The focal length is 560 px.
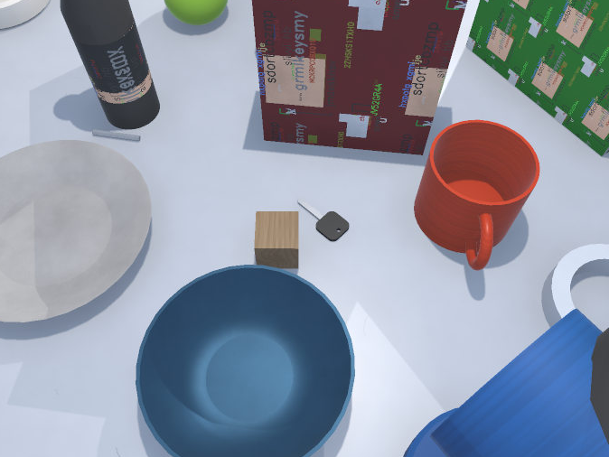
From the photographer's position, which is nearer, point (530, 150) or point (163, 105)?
point (530, 150)

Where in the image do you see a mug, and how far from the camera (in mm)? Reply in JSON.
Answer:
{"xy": [477, 175], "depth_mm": 565}

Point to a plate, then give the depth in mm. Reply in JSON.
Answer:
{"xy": [42, 230], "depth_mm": 534}

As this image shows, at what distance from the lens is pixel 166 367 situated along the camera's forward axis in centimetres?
45.0

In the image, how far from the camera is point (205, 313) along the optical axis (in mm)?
477

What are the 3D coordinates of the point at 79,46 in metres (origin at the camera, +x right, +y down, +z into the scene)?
(-0.209, -0.169, 0.516)

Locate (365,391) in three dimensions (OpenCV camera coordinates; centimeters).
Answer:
(4.9, 13.3, 46.1)

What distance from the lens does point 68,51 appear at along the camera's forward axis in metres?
0.669

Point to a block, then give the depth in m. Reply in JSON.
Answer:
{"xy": [277, 239], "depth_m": 0.491}

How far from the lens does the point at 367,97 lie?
526mm

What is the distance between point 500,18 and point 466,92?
83mm

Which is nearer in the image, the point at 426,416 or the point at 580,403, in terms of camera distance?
the point at 580,403

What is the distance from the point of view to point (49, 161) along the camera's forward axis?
1.849 ft

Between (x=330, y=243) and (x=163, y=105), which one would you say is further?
(x=163, y=105)

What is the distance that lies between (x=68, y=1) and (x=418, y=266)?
0.387 metres

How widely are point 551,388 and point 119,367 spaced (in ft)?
1.154

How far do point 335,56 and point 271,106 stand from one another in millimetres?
91

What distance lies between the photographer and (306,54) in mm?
491

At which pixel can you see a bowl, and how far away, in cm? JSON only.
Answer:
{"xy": [245, 372], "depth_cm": 46.5}

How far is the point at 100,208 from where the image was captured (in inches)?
21.57

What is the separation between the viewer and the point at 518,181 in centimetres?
51.9
